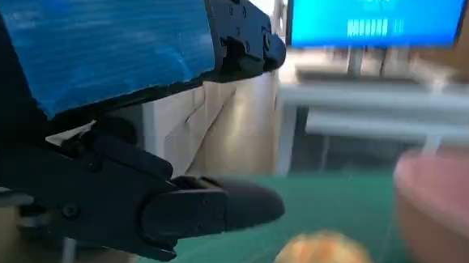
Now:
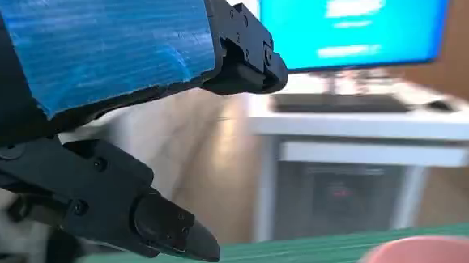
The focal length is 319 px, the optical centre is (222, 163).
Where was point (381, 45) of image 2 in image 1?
[406, 27]
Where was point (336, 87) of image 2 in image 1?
[361, 64]
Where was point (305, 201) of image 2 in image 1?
[322, 172]
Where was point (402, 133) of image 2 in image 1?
[420, 107]
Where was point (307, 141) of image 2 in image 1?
[330, 112]
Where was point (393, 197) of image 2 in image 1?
hidden
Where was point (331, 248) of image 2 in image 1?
[361, 183]
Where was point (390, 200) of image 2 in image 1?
hidden
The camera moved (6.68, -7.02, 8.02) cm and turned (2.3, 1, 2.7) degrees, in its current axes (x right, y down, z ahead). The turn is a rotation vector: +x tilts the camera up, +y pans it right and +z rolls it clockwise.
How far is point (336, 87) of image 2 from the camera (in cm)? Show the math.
Same point in image 1: (361, 64)
Lens distortion: small
Without the rotation = (361, 64) rotated by (-2.3, -1, -2.7) degrees = (348, 72)
Shift in y = 72 - 87 = -15 px
Pixels from centre = 72 - 163 = -91 px
Depth = (focal length × move down - pixels from centre × move ahead) / shift = (319 × (-7.02) - (-91) × 8.02) / (-15) = (-2239.38 - (-729.82)) / (-15) = -1509.56 / (-15) = 100.6 cm
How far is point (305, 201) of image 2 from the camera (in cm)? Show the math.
Same point in image 1: (322, 172)
Lens distortion: small
Without the rotation = (322, 172) rotated by (-2.3, -1, -2.7) degrees = (317, 180)
Shift in y = 180 - 201 = -21 px
Pixels from centre = 180 - 163 = 17 px
Depth = (focal length × move down - pixels from centre × move ahead) / shift = (319 × (-7.02) - 17 × 8.02) / (-21) = (-2239.38 - 136.34) / (-21) = -2375.72 / (-21) = 113.1 cm
